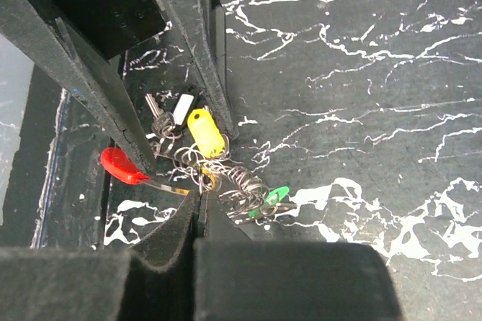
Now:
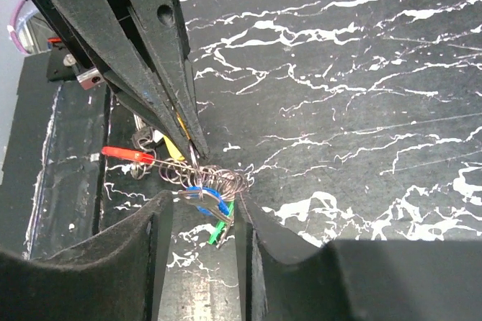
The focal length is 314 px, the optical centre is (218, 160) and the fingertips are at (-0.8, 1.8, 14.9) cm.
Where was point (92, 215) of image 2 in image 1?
[102, 187]
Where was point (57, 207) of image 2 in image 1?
[69, 176]
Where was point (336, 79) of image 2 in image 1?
[377, 43]
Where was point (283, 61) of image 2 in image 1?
[315, 21]
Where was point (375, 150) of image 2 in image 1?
[415, 132]
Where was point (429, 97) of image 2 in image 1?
out of view
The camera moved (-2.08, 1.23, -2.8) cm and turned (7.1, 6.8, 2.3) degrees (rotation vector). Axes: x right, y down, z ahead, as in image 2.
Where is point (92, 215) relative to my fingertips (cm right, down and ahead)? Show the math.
Match in image 1: (102, 187)
Lens distortion: small
Corrected for the turn = (102, 187) rotated by (-7.1, -6.8, -2.3) degrees = (57, 235)
Parallax in x = 57 − 92 = -35 px
Pixels from centre = 57 − 218 = -161 px
Depth = (focal length × move right − pixels from centre × move ahead) / parallax = (314 × (-2.08) − (-161) × (-2.8)) / (-35) = (-653.12 − 450.8) / (-35) = -1103.92 / (-35) = 31.5 cm
Right of the camera = (x − centre x) × depth / focal length = (92 − 218) × 31.5 / 314 = -12.6 cm
Down from the camera = (y − centre y) × depth / focal length = (215 − 160) × 31.5 / 314 = 5.5 cm
From the fingertips = (right, down, depth) − fingertips = (-12.6, 5.5, 31.5) − (-0.8, 1.8, 14.9) = (-11.8, 3.7, 16.6) cm
Between the fingers? no
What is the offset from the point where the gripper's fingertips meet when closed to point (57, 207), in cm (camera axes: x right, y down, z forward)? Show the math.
Match in image 1: (69, 176)
Lens distortion: small
Corrected for the turn = (69, 176) rotated by (-7.1, -6.8, -2.3) degrees = (19, 225)
Parallax in x = 19 − 57 = -38 px
Pixels from centre = 19 − 218 = -199 px
Depth = (focal length × move right − pixels from centre × move ahead) / parallax = (314 × (-2.08) − (-199) × (-2.8)) / (-38) = (-653.12 − 557.2) / (-38) = -1210.32 / (-38) = 31.9 cm
Right of the camera ≈ -16.5 cm
Down from the camera ≈ 4.9 cm
From the fingertips = (right, down, depth) − fingertips = (-16.5, 4.9, 31.9) − (-0.8, 1.8, 14.9) = (-15.7, 3.1, 17.0) cm
Between the fingers? no
